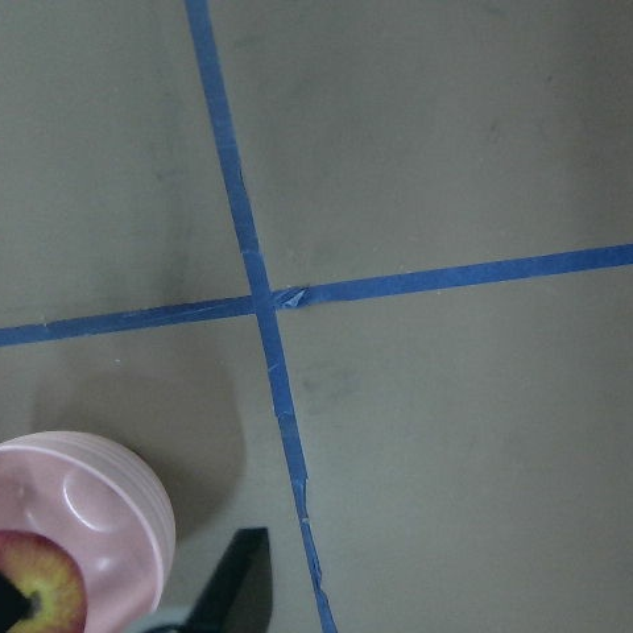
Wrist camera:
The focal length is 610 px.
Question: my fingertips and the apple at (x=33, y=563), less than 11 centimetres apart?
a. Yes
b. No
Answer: b

